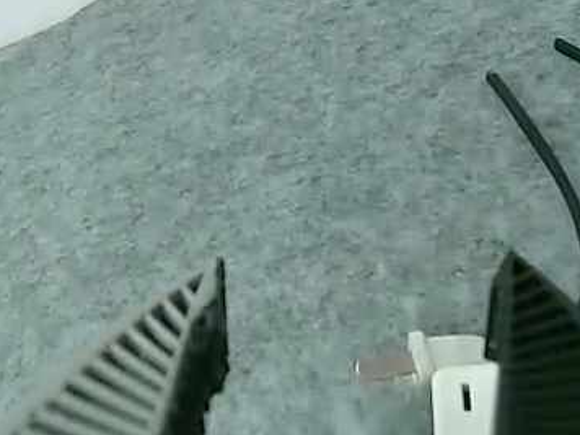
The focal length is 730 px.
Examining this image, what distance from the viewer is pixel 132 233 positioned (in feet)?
1.001

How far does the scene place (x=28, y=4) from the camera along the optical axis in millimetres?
443

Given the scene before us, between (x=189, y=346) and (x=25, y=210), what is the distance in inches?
10.17

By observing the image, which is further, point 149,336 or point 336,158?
point 336,158

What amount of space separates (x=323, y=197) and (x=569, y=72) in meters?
0.106

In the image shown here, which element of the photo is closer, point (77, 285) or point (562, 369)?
point (562, 369)

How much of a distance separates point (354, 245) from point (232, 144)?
0.087 meters

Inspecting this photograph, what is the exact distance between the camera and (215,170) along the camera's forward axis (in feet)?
1.024

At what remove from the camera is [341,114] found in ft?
1.007

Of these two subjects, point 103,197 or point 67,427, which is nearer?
point 67,427

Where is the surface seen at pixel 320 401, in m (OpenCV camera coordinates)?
(0.009, 0.055, 0.228)

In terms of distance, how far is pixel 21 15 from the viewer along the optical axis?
448mm

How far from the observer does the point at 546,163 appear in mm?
248

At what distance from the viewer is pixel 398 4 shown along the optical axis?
0.344m

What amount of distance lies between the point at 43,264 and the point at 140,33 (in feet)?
0.517

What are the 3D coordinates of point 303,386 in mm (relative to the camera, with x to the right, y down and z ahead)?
(4, 52, 233)

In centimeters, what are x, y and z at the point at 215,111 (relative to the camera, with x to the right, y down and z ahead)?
(-3.5, -4.9, 33.9)

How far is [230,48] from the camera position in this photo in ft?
1.210

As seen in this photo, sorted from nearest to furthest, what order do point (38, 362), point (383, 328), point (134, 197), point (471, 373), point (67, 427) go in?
1. point (67, 427)
2. point (471, 373)
3. point (383, 328)
4. point (38, 362)
5. point (134, 197)

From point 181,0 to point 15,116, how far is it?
11.3 centimetres

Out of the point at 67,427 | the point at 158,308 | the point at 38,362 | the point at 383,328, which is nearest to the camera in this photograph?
the point at 67,427

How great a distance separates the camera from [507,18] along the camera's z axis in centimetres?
31.0

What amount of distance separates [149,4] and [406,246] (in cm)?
25.5
